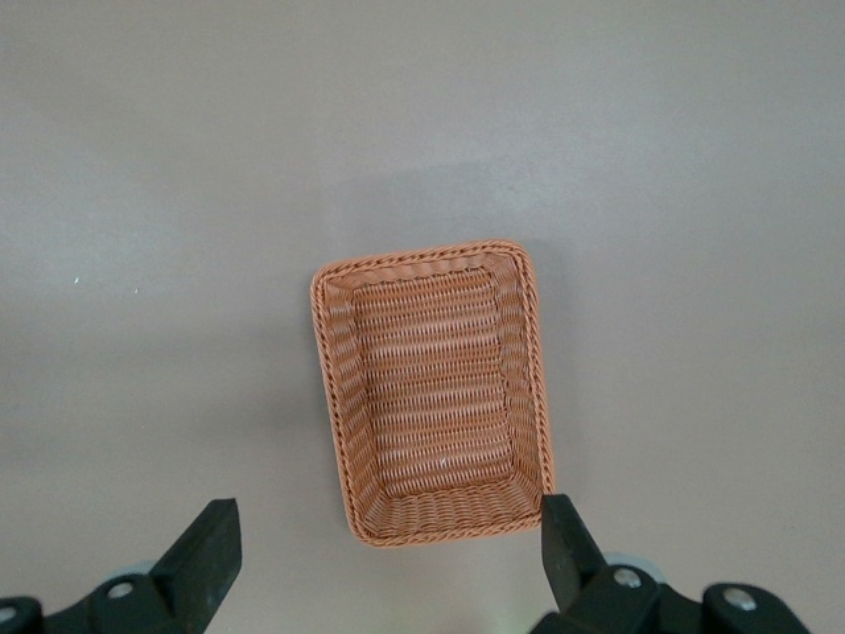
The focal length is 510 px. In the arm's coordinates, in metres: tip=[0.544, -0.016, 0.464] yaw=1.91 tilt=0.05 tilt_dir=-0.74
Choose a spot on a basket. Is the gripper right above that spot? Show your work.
Basket: pixel (429, 333)
Where the gripper would land: (428, 319)
Gap right in the picture ~ 0.002 m
Gap up in the picture ~ -0.016 m
Picture right, in the arm's axes = (cos(yaw), sin(yaw)) = (cos(1.91), sin(1.91)) = (-0.333, 0.943)
Picture up, in the arm's axes = (-sin(yaw), cos(yaw)) = (-0.943, -0.333)
Move = gap right * picture right + gap up * picture up = 0.002 * (-0.333, 0.943) + (-0.016) * (-0.943, -0.333) = (0.014, 0.007) m
Target = tip + move = (0.544, -0.016) + (0.014, 0.007) = (0.558, -0.009) m
Length of the move = sqrt(0.014**2 + 0.007**2) = 0.016 m
Lined up (within 0.02 m)? 0.016 < 0.02, so yes
